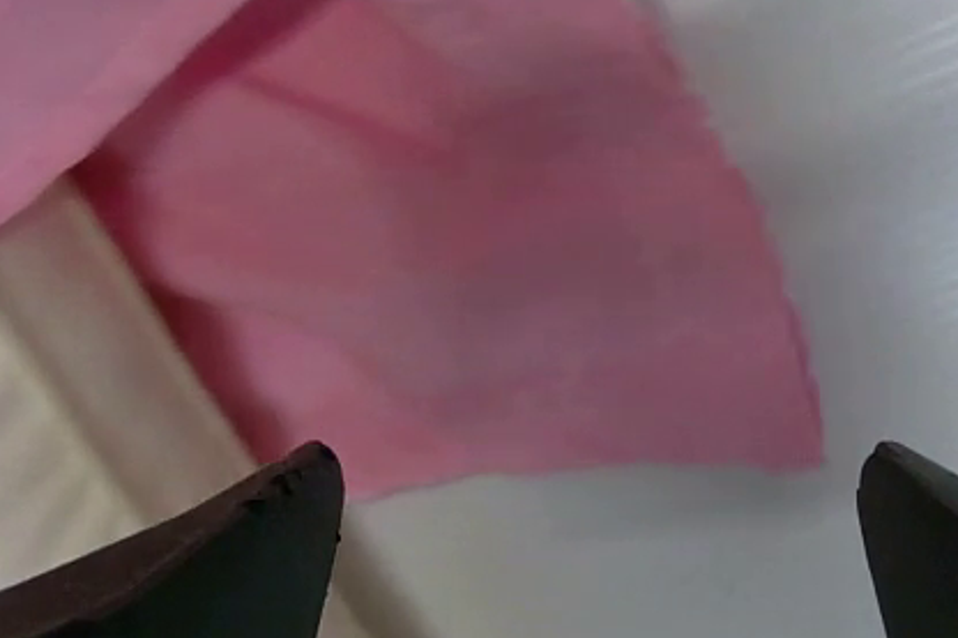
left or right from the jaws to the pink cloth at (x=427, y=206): Left
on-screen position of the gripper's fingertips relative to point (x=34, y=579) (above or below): Above
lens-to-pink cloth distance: 0.208 m
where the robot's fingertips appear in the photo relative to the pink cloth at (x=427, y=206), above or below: Below
